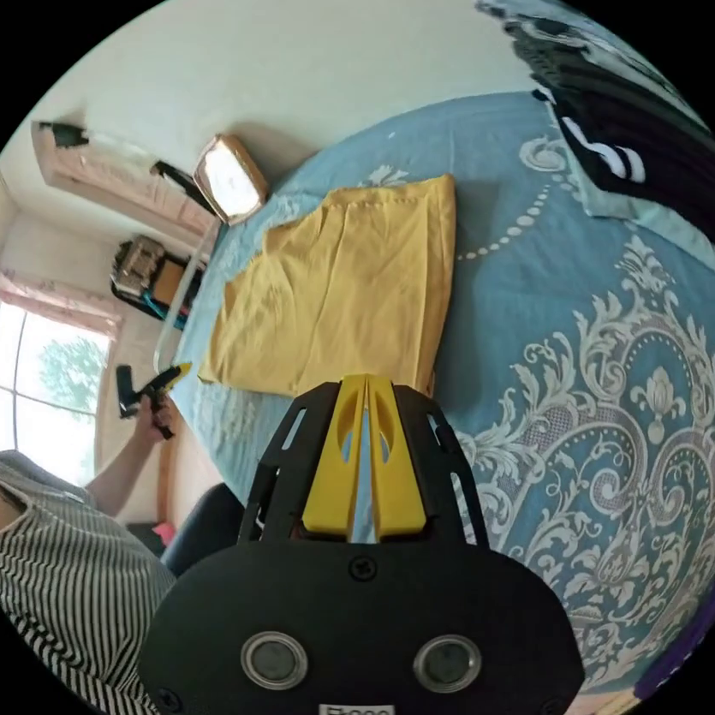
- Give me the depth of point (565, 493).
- About 0.13 m
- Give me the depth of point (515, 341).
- About 0.20 m
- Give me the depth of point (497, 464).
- About 0.17 m
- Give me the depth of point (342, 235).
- About 0.39 m
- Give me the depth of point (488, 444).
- About 0.18 m
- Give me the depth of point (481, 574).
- About 0.04 m
